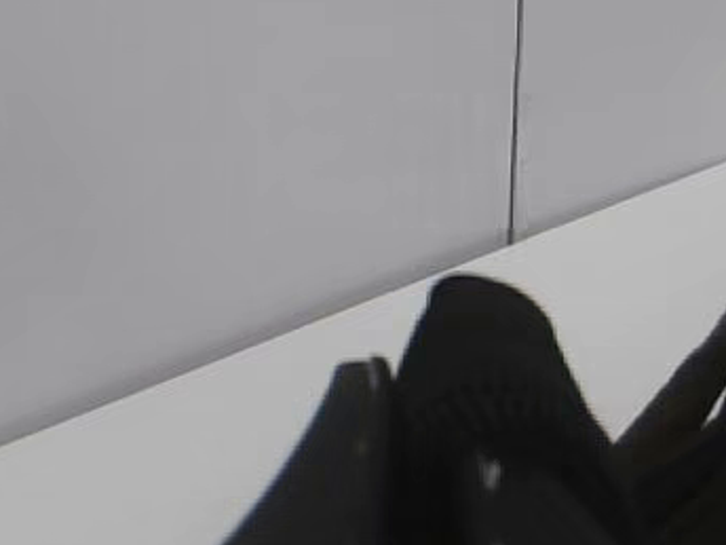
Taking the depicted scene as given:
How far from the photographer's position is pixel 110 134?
18.61 inches

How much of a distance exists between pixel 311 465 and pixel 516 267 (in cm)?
52.3

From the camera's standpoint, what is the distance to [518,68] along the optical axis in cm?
58.3

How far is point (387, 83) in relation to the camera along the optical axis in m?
0.540

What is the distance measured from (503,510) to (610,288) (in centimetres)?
51.4

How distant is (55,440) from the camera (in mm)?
504

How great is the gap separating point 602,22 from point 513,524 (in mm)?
558

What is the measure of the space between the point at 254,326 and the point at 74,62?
183 mm

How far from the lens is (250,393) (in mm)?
522

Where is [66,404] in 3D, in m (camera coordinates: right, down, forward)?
(-0.147, 0.064, 0.531)

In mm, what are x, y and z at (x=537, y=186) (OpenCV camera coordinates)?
(108, -53, 635)

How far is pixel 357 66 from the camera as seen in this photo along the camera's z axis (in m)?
0.526

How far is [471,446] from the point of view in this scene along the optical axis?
0.320 ft

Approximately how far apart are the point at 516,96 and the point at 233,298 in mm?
200

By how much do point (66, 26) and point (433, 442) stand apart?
0.383 meters

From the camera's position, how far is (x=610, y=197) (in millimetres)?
676

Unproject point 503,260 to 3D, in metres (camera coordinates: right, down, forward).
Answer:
(0.084, -0.007, 0.617)

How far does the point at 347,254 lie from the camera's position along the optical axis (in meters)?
0.580
